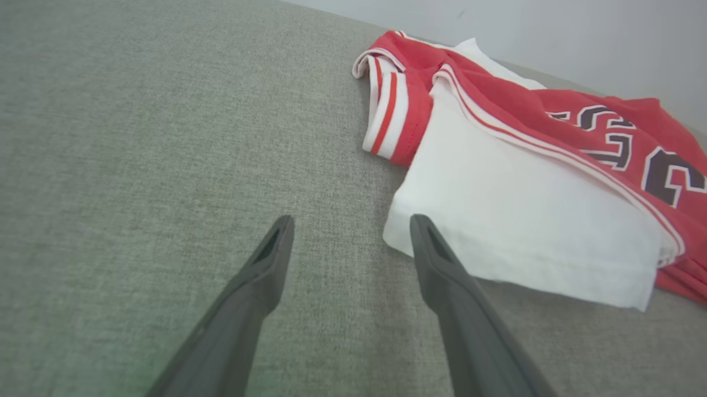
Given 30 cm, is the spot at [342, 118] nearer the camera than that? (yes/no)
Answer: Yes
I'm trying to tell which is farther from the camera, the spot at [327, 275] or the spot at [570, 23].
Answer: spot at [570, 23]
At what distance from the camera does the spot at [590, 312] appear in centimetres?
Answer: 13.7
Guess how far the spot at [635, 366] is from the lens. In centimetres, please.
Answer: 12.8
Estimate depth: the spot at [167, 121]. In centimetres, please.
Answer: 13.6
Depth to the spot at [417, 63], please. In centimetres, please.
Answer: 19.8
